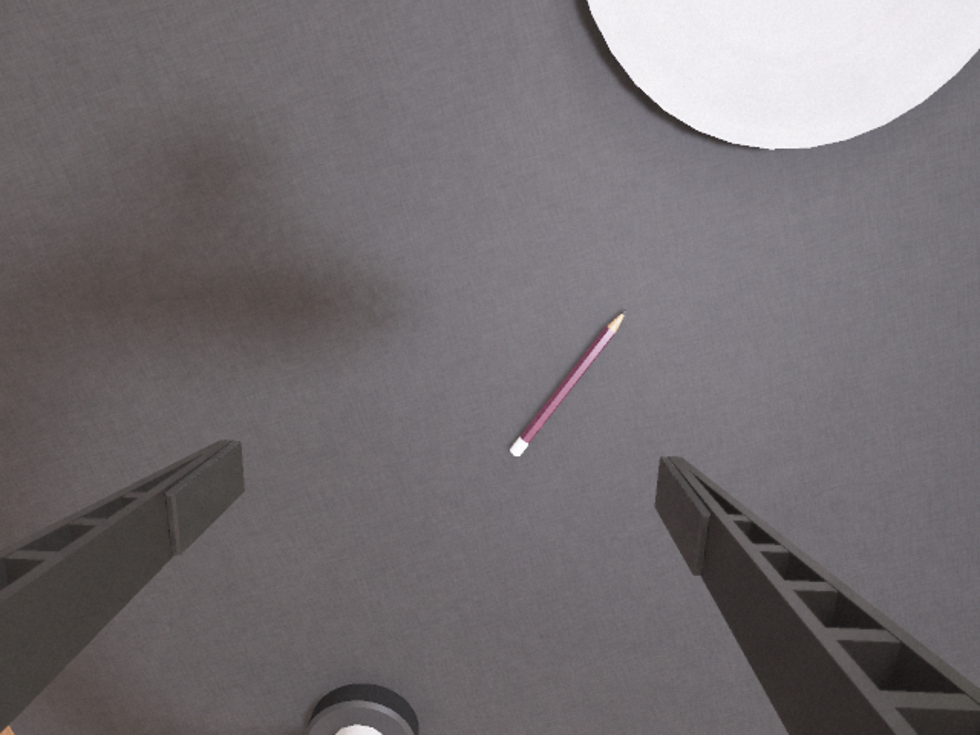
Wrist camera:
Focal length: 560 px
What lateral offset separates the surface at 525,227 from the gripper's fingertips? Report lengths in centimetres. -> right: 2.7 centimetres
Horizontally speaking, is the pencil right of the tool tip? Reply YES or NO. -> YES
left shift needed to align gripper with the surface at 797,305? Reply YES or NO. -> NO
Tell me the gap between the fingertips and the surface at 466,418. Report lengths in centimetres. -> approximately 27.0 centimetres
